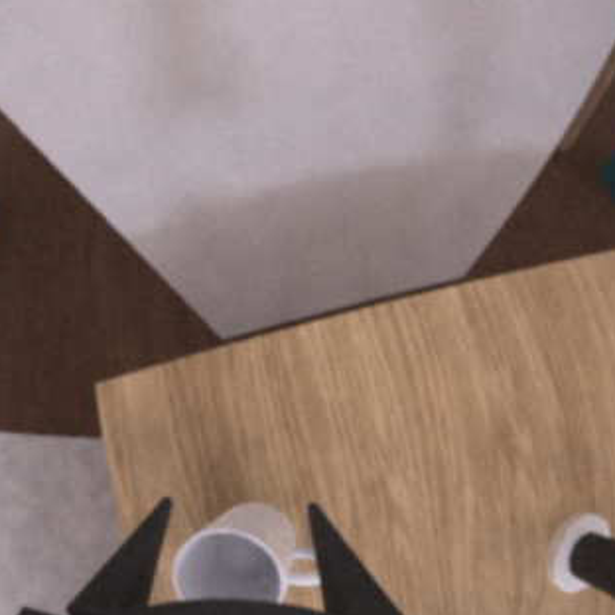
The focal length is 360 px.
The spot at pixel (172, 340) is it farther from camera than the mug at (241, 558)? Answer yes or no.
Yes
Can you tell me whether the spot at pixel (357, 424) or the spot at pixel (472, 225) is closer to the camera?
The spot at pixel (357, 424)
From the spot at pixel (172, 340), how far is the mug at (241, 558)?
108.1 centimetres
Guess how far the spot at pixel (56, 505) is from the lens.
54.2 centimetres
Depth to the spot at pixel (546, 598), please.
24.9 centimetres
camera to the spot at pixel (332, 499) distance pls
30.5 centimetres
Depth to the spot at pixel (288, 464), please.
31.8 centimetres
